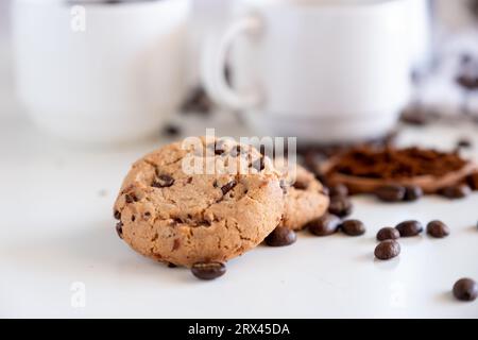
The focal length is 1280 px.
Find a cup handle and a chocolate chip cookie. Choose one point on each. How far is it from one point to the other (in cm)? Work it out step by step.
Cup handle: at (219, 66), depth ≈ 54.1 cm
Chocolate chip cookie: at (200, 201), depth ≈ 42.8 cm
Gap in the image plane ≈ 5.4 cm
Depth gap = 54.1 - 42.8 = 11.3 cm
Straight-line distance = √(gap in the image plane² + depth gap²) = √(5.4² + 11.3²) = 12.5 cm
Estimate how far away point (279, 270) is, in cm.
42.9
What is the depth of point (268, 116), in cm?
54.8
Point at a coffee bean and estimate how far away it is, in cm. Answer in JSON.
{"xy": [208, 270], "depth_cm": 41.6}
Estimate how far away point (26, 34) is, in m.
0.534
